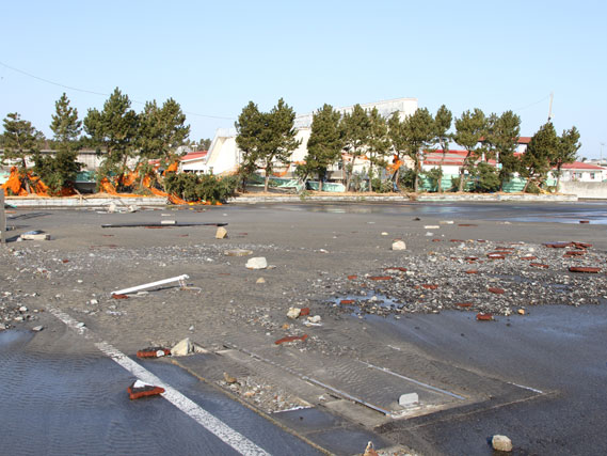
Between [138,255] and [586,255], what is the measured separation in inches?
407

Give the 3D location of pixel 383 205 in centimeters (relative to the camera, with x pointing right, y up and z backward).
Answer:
(620, 174, -4459)

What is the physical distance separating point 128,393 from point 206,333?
1896mm

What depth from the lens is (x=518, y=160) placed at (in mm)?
67337

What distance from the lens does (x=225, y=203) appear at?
4504 cm

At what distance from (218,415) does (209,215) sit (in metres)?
25.3

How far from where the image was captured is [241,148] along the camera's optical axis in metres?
52.1

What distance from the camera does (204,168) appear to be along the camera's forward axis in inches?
2863

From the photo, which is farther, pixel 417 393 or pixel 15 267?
pixel 15 267

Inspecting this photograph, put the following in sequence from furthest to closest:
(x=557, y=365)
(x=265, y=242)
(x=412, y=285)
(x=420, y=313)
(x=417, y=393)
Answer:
(x=265, y=242), (x=412, y=285), (x=420, y=313), (x=557, y=365), (x=417, y=393)

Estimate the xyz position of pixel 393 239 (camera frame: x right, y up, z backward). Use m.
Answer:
(2.66, -0.35, -17.09)

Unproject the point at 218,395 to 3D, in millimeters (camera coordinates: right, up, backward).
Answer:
(-702, -1378, -4743)

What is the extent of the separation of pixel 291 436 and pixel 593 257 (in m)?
11.4

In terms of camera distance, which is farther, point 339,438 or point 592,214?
point 592,214

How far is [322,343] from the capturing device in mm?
6303

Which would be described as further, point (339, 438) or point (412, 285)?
point (412, 285)

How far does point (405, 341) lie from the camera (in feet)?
21.2

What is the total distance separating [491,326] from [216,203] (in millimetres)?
37250

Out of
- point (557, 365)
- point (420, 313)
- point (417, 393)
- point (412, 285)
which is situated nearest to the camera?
point (417, 393)

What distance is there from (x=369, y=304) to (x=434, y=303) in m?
0.96

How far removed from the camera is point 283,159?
5289 centimetres

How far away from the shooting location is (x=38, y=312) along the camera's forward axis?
24.7ft

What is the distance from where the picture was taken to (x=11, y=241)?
15481 mm
